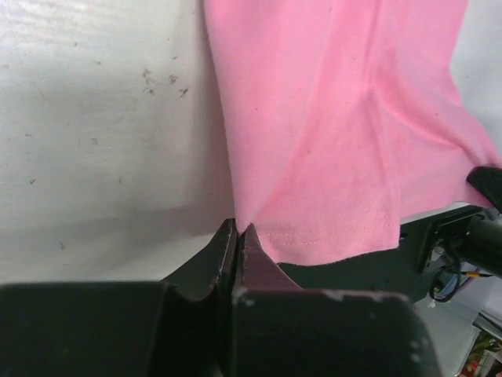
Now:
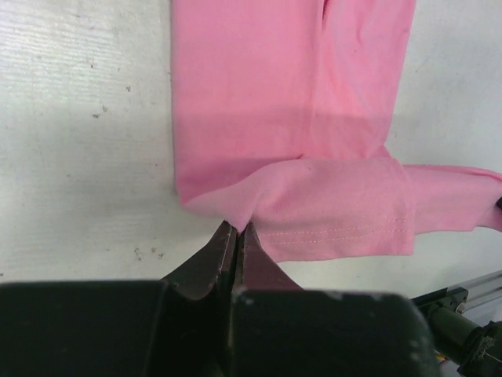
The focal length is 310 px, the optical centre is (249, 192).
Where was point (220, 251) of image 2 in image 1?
on the gripper
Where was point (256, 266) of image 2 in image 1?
on the gripper
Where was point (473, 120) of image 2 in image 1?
out of view
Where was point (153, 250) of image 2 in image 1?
[172, 78]
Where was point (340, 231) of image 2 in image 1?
moved
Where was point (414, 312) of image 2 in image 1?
on the gripper
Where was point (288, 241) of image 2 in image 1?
moved
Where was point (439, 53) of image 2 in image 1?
out of view
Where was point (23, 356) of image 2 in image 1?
on the gripper
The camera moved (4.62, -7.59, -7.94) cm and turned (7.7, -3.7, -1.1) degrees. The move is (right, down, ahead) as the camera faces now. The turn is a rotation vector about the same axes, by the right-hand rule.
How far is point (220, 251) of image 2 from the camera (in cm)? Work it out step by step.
In image 1: it moves with the camera, so can't triangulate
Depth ≈ 10.0 cm
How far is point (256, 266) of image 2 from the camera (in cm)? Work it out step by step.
In image 1: it moves with the camera, so can't triangulate
Depth ≈ 8.9 cm
